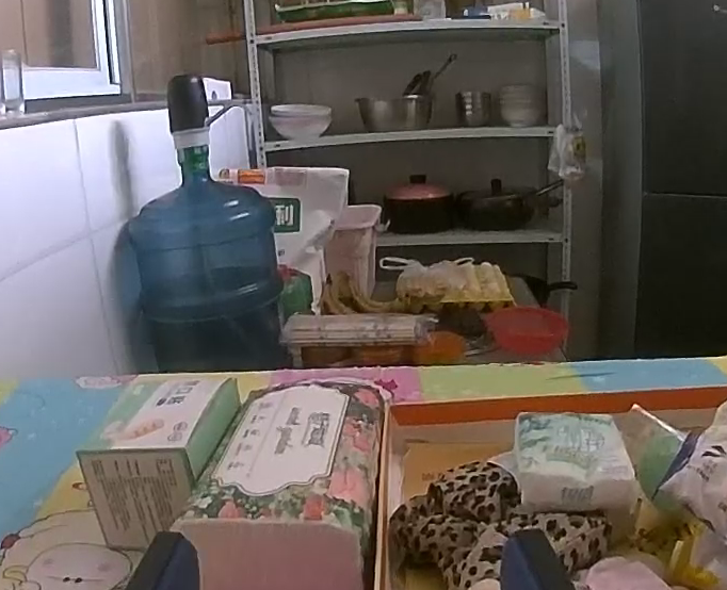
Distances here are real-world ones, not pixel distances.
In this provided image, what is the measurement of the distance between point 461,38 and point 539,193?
0.619 metres

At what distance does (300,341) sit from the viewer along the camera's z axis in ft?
3.877

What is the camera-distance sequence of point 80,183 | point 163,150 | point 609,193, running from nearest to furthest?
point 80,183 → point 163,150 → point 609,193

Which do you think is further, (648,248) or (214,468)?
(648,248)

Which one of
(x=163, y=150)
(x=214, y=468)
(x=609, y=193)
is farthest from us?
(x=609, y=193)

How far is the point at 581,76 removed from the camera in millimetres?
2219

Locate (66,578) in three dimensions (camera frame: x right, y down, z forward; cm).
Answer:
(-16.1, 14.9, 30.1)

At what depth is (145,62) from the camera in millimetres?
1552

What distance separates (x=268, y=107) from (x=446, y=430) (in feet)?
6.225

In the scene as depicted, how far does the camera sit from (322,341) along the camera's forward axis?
116.6 centimetres

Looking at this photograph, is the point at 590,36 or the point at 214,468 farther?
the point at 590,36

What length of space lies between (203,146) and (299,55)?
4.318 feet

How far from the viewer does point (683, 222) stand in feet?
6.043

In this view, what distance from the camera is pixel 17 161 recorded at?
786 millimetres

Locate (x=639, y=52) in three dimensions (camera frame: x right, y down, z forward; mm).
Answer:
(813, -742, 1738)

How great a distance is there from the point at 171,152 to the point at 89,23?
1.137ft

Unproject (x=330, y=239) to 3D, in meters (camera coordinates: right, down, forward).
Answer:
(-0.077, -0.133, 1.555)

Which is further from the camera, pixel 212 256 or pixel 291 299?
pixel 291 299

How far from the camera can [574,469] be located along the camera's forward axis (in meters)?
0.276

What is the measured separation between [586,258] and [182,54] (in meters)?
1.531

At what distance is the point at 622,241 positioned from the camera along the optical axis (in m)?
2.037

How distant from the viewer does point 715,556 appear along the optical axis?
0.786ft

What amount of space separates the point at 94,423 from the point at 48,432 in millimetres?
39
